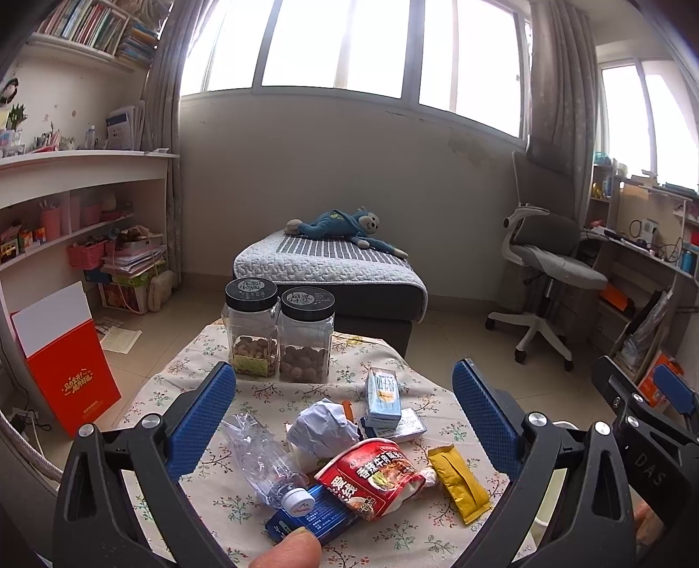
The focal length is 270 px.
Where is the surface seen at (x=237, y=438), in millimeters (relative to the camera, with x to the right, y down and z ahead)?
(-157, 221, 333)

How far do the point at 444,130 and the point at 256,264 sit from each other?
1150mm

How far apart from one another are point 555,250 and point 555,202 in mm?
275

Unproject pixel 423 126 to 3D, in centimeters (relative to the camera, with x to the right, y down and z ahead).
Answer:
(40.3, -82.3, 114.5)

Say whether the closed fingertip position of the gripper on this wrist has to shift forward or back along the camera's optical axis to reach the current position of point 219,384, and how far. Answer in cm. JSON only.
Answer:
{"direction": "back", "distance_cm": 3.4}

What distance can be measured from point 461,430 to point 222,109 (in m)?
1.57

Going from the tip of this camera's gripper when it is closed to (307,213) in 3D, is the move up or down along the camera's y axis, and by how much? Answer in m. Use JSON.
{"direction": "up", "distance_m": 0.412}

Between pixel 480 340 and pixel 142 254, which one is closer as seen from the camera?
pixel 142 254

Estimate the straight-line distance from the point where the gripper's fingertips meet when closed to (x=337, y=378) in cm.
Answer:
39.4

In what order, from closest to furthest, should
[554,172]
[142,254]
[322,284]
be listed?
1. [322,284]
2. [142,254]
3. [554,172]

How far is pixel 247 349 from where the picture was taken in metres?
0.45

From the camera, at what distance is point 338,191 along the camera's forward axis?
1.26 m

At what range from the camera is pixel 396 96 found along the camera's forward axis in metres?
1.10

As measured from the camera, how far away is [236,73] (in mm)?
1006

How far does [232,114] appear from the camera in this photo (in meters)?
1.07

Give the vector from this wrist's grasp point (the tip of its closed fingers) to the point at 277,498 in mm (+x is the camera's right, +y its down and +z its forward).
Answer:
(-69, 182, 80)

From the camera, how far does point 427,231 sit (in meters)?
1.34

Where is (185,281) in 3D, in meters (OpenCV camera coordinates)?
(-0.912, -0.044, 1.354)

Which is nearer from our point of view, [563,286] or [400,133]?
[400,133]

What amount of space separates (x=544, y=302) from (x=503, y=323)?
313 millimetres

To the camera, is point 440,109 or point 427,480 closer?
point 427,480

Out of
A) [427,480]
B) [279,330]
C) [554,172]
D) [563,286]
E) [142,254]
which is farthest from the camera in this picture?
[563,286]

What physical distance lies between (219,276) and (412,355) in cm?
106.4

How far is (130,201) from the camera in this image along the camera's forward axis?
104.6 centimetres

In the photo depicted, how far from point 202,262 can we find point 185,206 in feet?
1.08

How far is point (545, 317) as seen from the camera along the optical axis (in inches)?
45.61

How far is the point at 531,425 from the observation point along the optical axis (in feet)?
0.20
